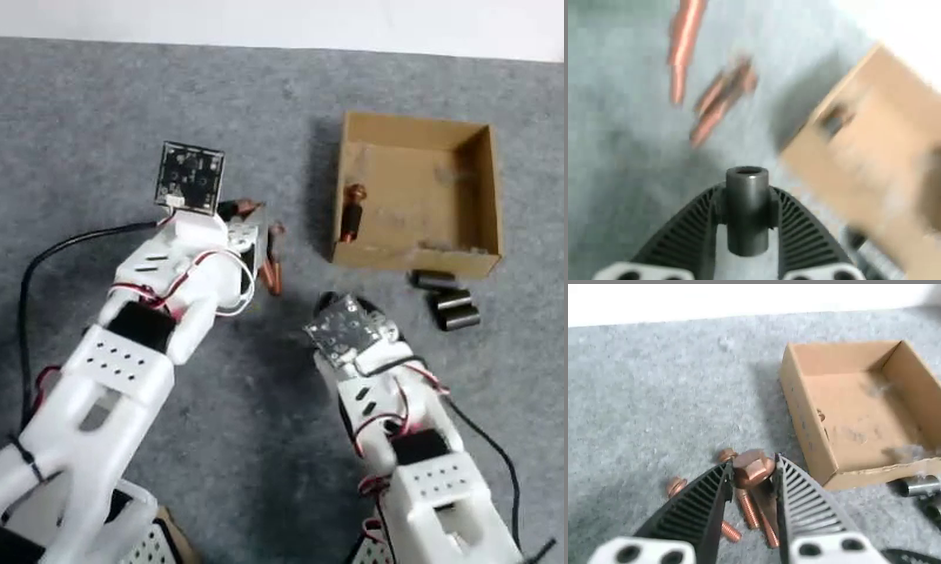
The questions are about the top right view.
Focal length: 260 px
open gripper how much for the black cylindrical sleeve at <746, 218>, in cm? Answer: I'd put it at 1.8cm.
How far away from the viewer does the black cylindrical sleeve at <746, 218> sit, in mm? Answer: It's about 111mm away.
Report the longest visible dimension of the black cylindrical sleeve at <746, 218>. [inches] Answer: close to 1.5in
